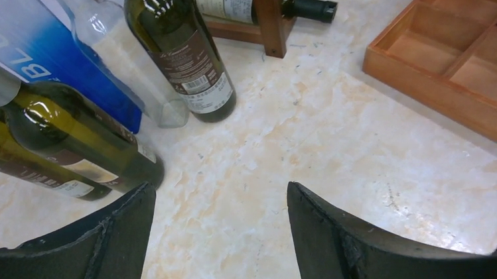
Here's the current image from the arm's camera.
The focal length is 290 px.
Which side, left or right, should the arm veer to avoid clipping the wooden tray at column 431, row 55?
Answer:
left
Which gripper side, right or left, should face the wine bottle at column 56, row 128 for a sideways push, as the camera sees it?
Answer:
left
